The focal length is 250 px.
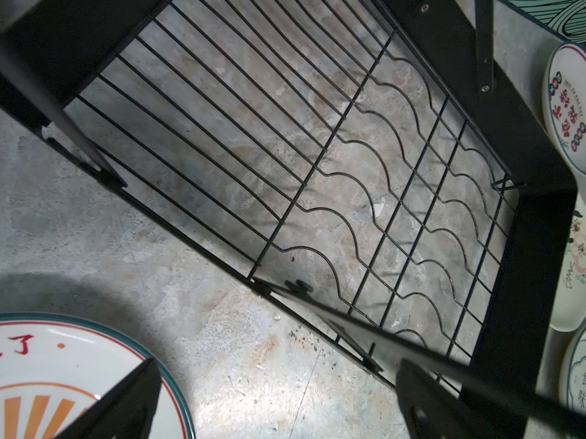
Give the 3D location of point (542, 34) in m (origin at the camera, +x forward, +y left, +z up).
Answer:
(0.428, -0.397, 0.276)

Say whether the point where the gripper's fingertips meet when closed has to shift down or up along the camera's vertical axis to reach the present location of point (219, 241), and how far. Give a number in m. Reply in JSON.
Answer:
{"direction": "up", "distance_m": 0.036}

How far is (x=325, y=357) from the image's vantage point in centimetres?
22.2

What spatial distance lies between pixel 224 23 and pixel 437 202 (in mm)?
266

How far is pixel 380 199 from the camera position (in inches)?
9.94

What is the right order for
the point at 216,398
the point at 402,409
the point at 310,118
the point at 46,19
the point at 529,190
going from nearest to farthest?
1. the point at 402,409
2. the point at 46,19
3. the point at 216,398
4. the point at 310,118
5. the point at 529,190

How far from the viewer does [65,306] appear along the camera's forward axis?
149 mm

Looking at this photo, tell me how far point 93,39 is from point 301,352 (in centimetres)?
26.2

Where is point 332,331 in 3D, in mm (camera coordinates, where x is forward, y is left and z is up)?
(227, -35, -96)

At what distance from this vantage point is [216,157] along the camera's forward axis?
0.626 feet

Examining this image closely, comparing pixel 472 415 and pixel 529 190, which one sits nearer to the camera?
pixel 472 415

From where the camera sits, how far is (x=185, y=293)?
0.587 ft

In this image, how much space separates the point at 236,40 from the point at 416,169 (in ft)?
0.691

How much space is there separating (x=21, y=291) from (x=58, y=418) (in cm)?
7.6

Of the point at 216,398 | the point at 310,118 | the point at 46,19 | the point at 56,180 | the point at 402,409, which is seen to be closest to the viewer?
the point at 402,409

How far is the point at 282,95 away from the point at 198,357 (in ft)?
0.688

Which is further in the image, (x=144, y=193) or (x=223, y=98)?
(x=223, y=98)

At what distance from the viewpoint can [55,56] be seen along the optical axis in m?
0.139

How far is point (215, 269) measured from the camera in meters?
0.189

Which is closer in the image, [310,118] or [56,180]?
[56,180]

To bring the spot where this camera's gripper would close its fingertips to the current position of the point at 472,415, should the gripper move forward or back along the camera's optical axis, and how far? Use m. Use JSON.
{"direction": "back", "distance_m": 0.025}

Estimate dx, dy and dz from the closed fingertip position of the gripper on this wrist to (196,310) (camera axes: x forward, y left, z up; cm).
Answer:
(8.9, 6.7, -1.2)

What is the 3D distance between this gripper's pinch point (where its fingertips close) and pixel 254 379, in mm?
126

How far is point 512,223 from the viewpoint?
13.06 inches

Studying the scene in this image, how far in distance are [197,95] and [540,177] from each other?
0.396m

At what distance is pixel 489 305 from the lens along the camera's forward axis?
11.36 inches

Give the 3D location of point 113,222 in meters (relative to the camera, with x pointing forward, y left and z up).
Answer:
(0.163, 0.124, -0.002)
